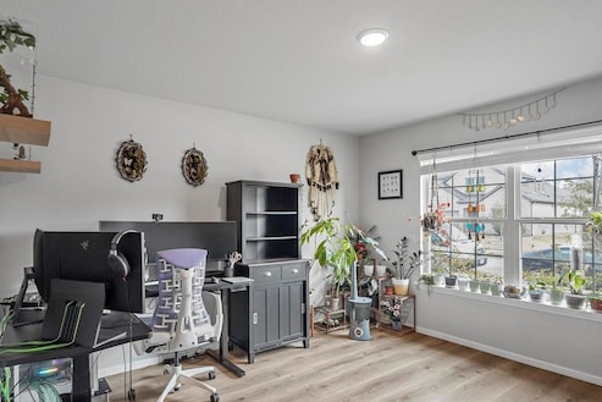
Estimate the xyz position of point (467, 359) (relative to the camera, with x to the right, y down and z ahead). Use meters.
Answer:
(1.53, 1.48, 3.48)

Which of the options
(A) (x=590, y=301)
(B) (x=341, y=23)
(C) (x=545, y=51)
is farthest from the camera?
(A) (x=590, y=301)

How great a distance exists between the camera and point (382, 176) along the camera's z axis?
4763mm

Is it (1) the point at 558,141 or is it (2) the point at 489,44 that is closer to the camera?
(2) the point at 489,44

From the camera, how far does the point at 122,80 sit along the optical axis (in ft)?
9.46

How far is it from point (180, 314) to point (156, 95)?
1.99 metres

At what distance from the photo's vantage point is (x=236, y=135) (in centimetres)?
387

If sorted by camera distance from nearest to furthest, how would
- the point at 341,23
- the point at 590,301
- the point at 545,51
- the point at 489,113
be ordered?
the point at 341,23 → the point at 545,51 → the point at 590,301 → the point at 489,113

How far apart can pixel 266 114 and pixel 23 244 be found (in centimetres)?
252

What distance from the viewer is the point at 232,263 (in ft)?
11.2

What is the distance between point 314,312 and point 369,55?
2873 millimetres

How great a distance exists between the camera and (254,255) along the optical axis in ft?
13.1

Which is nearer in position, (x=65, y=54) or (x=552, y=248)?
(x=65, y=54)

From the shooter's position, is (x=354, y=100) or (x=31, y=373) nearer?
(x=31, y=373)

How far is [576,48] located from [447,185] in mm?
1870

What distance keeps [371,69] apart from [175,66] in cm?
145

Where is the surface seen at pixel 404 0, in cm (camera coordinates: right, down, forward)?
(52, -102, 195)

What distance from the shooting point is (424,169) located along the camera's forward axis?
4345 mm

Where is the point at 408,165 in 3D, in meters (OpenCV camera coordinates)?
(1.26, -0.41, 4.49)

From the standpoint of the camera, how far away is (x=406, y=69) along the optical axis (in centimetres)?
284

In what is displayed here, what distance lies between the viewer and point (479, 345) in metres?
3.76

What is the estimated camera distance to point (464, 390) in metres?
2.85

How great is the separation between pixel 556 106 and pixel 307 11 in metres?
2.55
